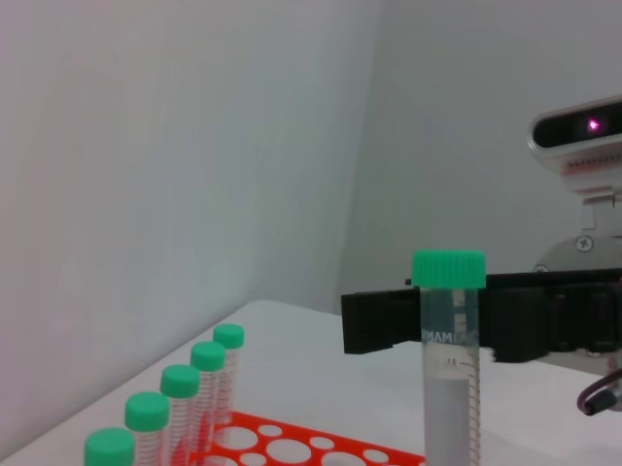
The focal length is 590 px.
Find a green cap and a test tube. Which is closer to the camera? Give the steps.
Green cap: pixel (109, 447), depth ≈ 26.8 cm
Test tube: pixel (180, 378), depth ≈ 34.2 cm
Depths: 26.8 < 34.2
Answer: green cap
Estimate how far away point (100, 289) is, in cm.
51.1
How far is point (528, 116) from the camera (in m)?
0.976
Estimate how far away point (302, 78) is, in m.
0.803
